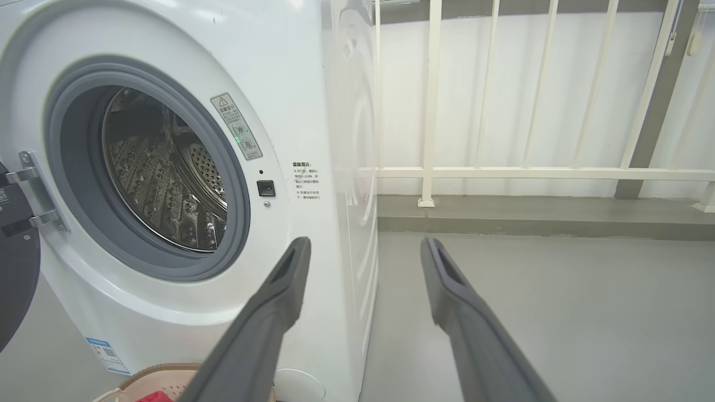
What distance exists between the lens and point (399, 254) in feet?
3.48

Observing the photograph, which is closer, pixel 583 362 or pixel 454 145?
pixel 583 362

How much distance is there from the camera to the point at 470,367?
0.06 metres

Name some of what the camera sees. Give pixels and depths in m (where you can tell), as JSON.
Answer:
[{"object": "machine", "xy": [365, 241]}, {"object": "white railing", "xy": [504, 172], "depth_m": 1.211}]

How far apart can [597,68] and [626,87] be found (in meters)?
0.27

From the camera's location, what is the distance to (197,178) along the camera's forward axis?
0.82 m

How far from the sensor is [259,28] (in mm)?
291

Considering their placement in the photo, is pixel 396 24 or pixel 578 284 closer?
pixel 578 284

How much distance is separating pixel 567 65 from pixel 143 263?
1.50 m

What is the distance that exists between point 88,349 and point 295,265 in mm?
1024

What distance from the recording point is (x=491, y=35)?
43.57 inches

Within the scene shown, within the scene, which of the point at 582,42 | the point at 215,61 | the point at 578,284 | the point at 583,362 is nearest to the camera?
the point at 215,61

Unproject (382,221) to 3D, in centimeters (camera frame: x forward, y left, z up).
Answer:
(123.4, -11.1, -9.4)

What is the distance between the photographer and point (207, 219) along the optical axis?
0.78 meters

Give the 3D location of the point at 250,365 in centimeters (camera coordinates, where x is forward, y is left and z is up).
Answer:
(5.9, 2.4, -3.7)

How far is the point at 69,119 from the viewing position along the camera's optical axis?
1.312 ft

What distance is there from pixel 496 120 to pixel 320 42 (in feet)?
3.80

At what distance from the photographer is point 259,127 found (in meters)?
0.34
